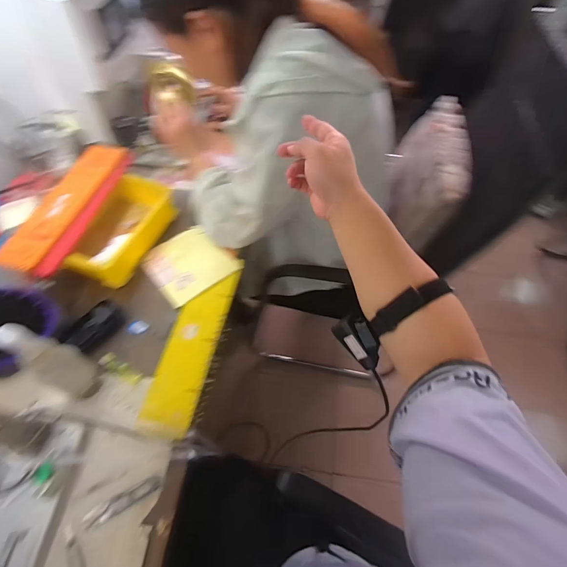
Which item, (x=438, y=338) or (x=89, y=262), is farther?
(x=89, y=262)

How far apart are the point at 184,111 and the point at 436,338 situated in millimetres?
683

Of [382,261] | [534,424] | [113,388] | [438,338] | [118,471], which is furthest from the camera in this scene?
[534,424]

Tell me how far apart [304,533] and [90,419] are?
38.8 cm

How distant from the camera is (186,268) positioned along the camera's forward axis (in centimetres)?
65.7

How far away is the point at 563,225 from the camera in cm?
151.2

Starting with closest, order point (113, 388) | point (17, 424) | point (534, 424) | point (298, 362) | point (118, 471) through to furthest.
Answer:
point (17, 424) < point (118, 471) < point (113, 388) < point (298, 362) < point (534, 424)

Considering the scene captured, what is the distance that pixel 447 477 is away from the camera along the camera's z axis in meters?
0.235

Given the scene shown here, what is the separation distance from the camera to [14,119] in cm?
76.7

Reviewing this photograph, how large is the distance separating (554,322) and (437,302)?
141.7 cm

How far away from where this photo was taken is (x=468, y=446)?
242 millimetres

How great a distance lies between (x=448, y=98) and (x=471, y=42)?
898 mm

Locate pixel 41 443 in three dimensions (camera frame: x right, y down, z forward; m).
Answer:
(-0.356, 0.235, 0.454)

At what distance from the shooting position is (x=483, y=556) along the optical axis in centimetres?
19.3

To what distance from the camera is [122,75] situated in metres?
0.777

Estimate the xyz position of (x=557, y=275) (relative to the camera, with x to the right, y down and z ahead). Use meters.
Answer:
(1.219, -0.036, 1.464)

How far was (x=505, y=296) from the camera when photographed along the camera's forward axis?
5.330 ft

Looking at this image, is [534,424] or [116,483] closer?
[116,483]

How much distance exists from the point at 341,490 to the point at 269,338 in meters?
0.548

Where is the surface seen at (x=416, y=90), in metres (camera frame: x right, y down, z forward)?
(0.656, -0.953, 1.616)

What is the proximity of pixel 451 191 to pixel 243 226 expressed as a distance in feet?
1.388

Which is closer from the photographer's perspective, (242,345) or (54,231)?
(54,231)

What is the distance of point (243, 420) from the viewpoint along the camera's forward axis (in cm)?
113.7
